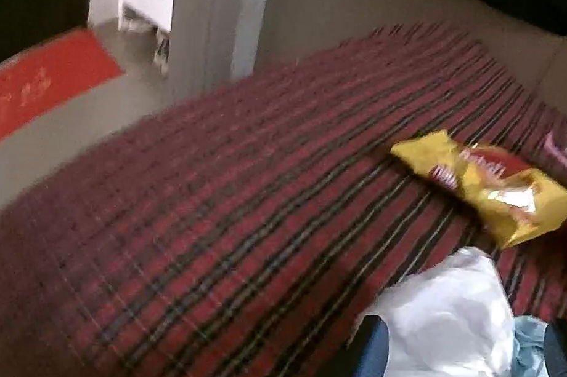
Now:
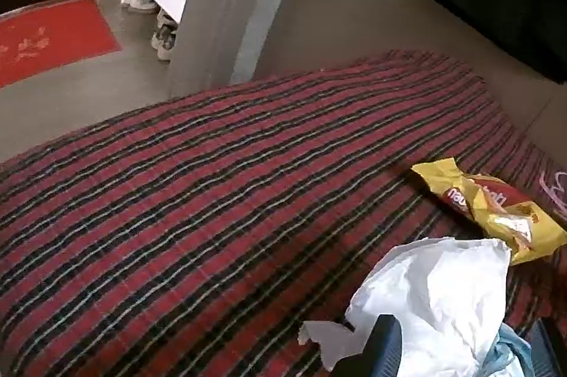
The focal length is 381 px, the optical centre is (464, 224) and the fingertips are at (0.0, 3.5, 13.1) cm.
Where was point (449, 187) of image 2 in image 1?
[435, 165]
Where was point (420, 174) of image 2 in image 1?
[400, 155]
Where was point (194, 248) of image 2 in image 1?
[158, 272]
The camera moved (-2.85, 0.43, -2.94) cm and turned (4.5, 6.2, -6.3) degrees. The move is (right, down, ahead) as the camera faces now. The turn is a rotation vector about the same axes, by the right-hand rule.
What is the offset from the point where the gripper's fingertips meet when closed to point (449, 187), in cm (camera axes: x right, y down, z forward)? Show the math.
Match in image 1: (435, 165)
Lens distortion: small
Corrected for the turn = (435, 165) rotated by (-4.5, -6.2, 6.3) degrees = (399, 190)
Disparity in x = 399 - 449 = -50 px
Pixels from centre = 399 - 464 = -65 px
Depth = (focal length × move right - pixels from centre × move ahead) / disparity = (381 × (-2.85) - (-65) × (-2.94)) / (-50) = (-1085.85 - 191.1) / (-50) = -1276.95 / (-50) = 25.5 cm
Right of the camera = (x - centre x) × depth / focal length = (449 - 464) × 25.5 / 381 = -1.0 cm
Down from the camera = (y - centre y) × depth / focal length = (187 - 224) × 25.5 / 381 = -2.5 cm
From the fingertips = (right, down, depth) - fingertips = (-1.0, -2.5, 25.5) - (0.0, 3.5, 13.1) = (-1.0, -6.0, 12.4) cm
Would closing now pinch that exact spot? no
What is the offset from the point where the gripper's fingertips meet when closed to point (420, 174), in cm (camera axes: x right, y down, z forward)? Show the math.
Match in image 1: (400, 155)
Lens distortion: small
Corrected for the turn = (400, 155) rotated by (-4.5, -6.2, 6.3) degrees = (364, 175)
Disparity in x = 364 - 420 = -56 px
Pixels from centre = 364 - 464 = -100 px
Depth = (focal length × move right - pixels from centre × move ahead) / disparity = (381 × (-2.85) - (-100) × (-2.94)) / (-56) = (-1085.85 - 294) / (-56) = -1379.85 / (-56) = 24.6 cm
Right of the camera = (x - centre x) × depth / focal length = (420 - 464) × 24.6 / 381 = -2.8 cm
Down from the camera = (y - centre y) × depth / focal length = (174 - 224) × 24.6 / 381 = -3.2 cm
From the fingertips = (right, down, depth) - fingertips = (-2.8, -3.2, 24.6) - (0.0, 3.5, 13.1) = (-2.8, -6.7, 11.5) cm
Would closing now pinch that exact spot? no
